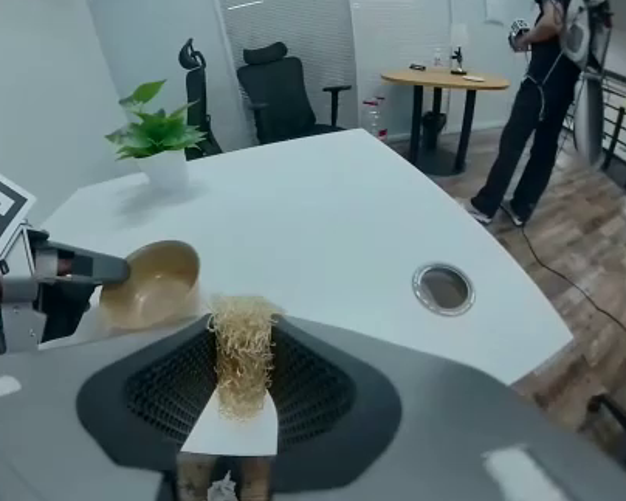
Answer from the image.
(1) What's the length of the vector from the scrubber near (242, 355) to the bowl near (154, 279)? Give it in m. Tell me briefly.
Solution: ~0.221 m
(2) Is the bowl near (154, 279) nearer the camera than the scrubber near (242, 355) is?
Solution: No
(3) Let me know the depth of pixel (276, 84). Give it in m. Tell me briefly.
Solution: Estimated at 1.376 m.
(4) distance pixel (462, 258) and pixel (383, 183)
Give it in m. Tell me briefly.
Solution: ~0.177 m
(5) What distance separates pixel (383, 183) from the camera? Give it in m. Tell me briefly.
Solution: About 0.387 m.
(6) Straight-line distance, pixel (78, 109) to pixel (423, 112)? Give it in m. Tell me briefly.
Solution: Looks like 2.924 m.
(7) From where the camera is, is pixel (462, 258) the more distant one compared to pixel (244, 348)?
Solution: Yes
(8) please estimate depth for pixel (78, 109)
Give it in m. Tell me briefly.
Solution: That's 0.938 m.
